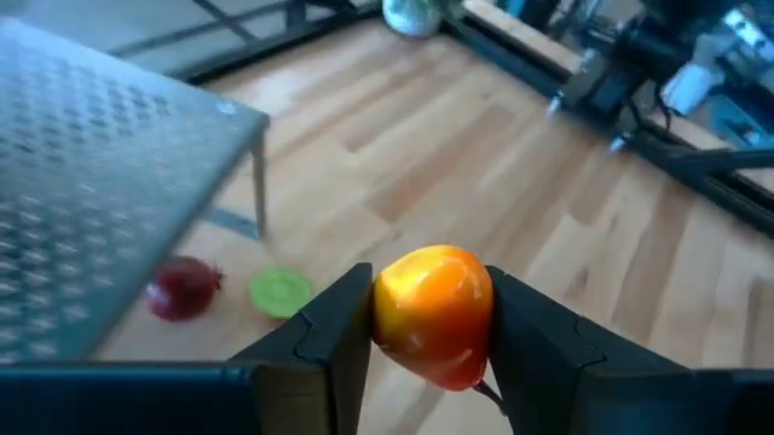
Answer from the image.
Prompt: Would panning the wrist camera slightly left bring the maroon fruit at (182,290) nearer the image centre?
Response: yes

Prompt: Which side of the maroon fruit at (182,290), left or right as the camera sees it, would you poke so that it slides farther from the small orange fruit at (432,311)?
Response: right

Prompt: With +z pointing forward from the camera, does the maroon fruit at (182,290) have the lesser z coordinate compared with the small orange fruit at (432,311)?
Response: no

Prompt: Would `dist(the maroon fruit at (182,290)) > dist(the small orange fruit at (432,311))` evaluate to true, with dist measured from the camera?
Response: yes

